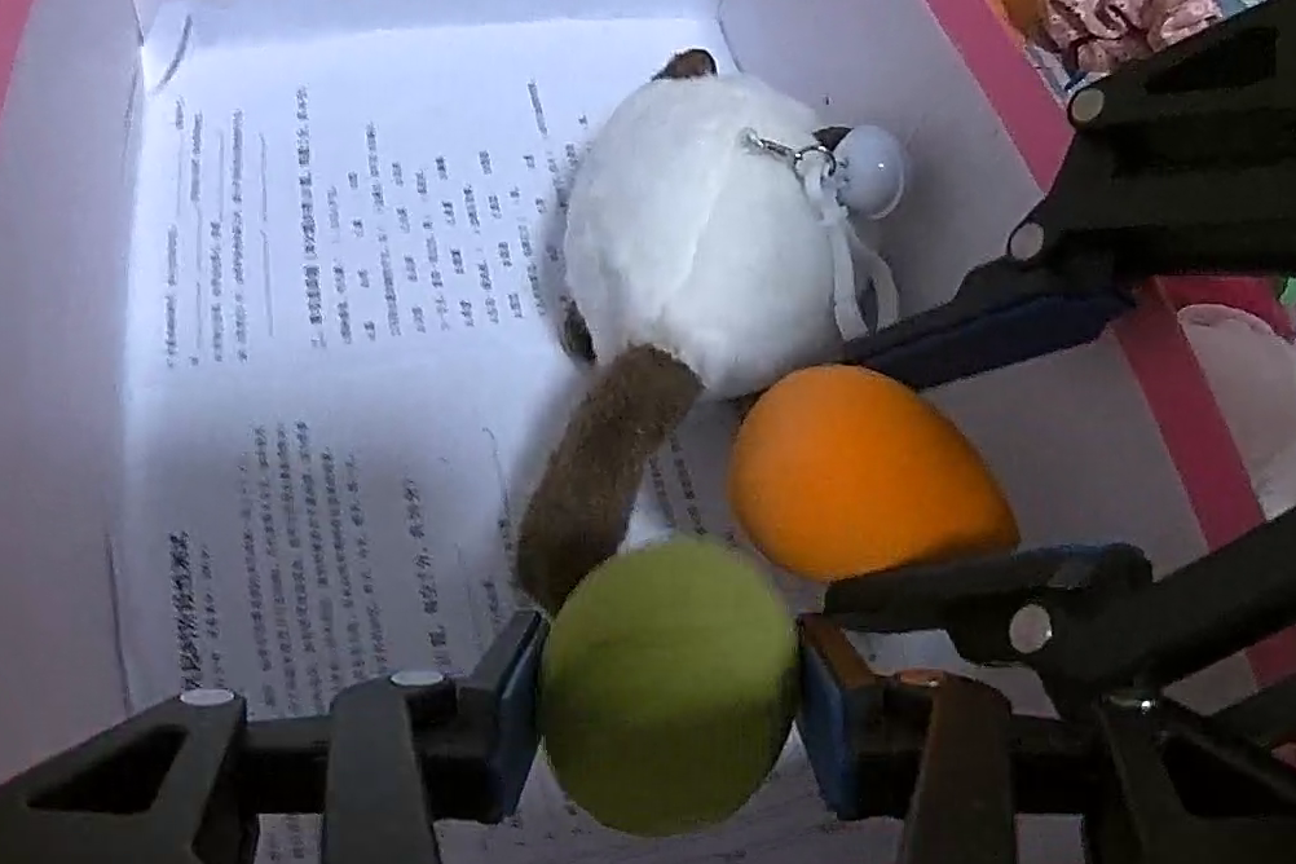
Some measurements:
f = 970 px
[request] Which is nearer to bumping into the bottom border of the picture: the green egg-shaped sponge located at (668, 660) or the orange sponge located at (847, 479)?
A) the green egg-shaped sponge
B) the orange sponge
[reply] A
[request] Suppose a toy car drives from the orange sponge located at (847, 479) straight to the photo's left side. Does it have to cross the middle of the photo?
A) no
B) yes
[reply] B
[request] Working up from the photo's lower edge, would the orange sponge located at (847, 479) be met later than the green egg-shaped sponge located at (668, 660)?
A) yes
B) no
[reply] A
